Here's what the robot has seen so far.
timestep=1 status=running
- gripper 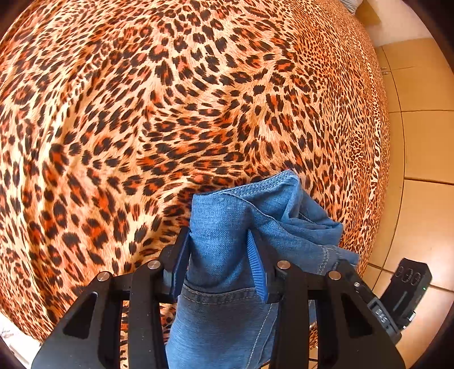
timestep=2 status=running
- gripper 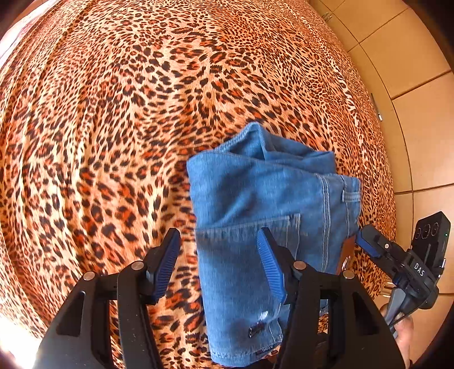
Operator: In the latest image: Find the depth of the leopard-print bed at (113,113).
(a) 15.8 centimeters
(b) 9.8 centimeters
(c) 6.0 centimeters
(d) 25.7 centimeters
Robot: (a) 15.8 centimeters
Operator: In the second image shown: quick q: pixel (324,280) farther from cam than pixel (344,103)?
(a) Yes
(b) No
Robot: (b) No
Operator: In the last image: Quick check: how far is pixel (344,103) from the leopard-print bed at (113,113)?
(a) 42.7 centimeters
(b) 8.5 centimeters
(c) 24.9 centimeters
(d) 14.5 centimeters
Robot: (a) 42.7 centimeters
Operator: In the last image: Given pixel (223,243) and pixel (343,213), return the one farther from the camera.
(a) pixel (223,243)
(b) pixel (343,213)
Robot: (b) pixel (343,213)
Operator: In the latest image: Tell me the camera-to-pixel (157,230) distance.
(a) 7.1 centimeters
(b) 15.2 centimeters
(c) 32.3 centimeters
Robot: (b) 15.2 centimeters
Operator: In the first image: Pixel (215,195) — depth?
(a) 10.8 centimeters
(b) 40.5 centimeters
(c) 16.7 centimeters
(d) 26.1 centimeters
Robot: (a) 10.8 centimeters
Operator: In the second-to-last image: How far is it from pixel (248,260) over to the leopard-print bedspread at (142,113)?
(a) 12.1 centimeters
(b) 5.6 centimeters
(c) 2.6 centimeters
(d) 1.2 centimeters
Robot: (a) 12.1 centimeters
